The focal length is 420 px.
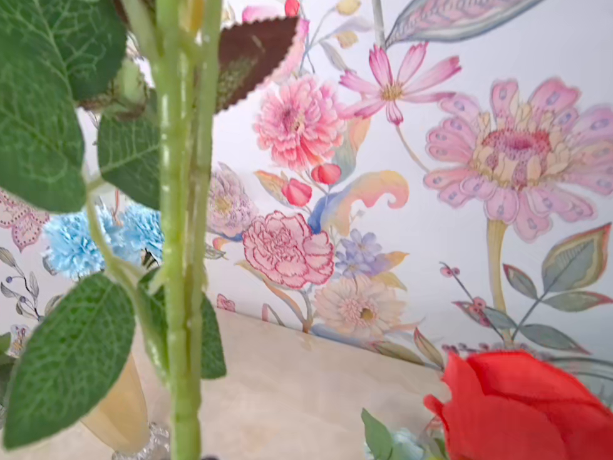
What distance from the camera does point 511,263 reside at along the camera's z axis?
51.5 cm

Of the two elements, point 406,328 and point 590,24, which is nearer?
point 590,24

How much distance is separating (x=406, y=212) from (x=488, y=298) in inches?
5.05

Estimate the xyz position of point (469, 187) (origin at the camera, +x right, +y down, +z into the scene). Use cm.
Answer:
(15.4, -3.9, 49.1)

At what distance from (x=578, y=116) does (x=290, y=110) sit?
0.258m

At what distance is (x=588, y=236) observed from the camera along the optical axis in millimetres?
473

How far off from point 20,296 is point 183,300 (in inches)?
32.08

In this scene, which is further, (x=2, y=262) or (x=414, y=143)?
(x=2, y=262)

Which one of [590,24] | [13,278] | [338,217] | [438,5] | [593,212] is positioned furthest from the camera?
[13,278]

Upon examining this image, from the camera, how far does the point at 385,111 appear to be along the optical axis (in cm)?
48.2

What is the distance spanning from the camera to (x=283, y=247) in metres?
0.640

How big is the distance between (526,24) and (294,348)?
479mm

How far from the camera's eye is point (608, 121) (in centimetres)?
42.1

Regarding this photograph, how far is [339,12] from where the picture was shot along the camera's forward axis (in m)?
0.449

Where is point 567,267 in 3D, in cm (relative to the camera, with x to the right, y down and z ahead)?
(23.9, 3.6, 49.5)

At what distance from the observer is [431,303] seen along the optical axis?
0.583 m

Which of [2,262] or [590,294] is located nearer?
[590,294]

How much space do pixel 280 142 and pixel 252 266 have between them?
22.0 centimetres

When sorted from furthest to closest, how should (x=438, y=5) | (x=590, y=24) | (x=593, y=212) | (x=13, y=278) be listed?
(x=13, y=278), (x=593, y=212), (x=438, y=5), (x=590, y=24)

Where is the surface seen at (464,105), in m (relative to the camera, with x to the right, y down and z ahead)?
(0.136, -0.106, 0.452)

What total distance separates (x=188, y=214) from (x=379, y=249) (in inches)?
20.17

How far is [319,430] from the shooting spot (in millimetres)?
567

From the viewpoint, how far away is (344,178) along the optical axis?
542mm
